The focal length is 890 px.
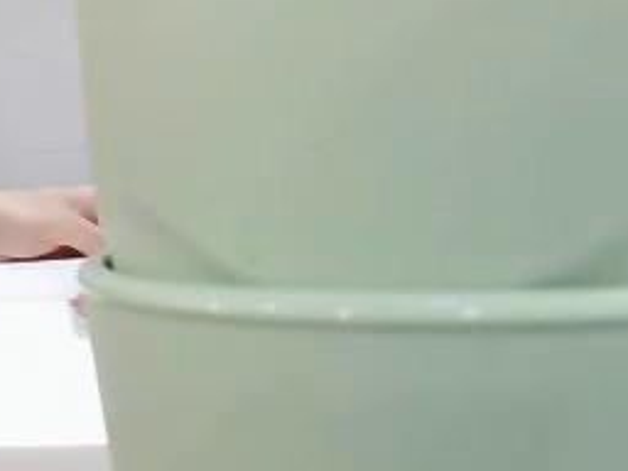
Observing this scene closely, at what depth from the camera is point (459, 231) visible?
6.5cm

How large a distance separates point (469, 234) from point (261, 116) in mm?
18

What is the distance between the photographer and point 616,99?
0.063 meters

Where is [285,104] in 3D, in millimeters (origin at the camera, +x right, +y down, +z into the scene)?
(-2, -10, 66)

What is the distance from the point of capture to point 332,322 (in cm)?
6.8

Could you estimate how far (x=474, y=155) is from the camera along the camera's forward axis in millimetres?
64

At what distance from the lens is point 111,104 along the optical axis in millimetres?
76

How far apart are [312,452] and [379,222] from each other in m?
0.019

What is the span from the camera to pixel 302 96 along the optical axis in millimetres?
66

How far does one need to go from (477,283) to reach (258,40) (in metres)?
0.024

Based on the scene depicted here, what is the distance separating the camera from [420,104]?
6.4cm

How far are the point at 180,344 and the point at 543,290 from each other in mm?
30

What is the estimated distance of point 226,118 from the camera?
6.9 cm

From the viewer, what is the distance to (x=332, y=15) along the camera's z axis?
0.064 metres

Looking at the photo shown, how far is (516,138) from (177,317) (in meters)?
0.031

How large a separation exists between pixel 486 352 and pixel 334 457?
0.015 m

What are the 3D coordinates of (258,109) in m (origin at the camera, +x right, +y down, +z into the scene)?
(-0.004, -0.010, 0.067)

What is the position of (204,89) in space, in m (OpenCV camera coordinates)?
(-0.009, -0.012, 0.069)
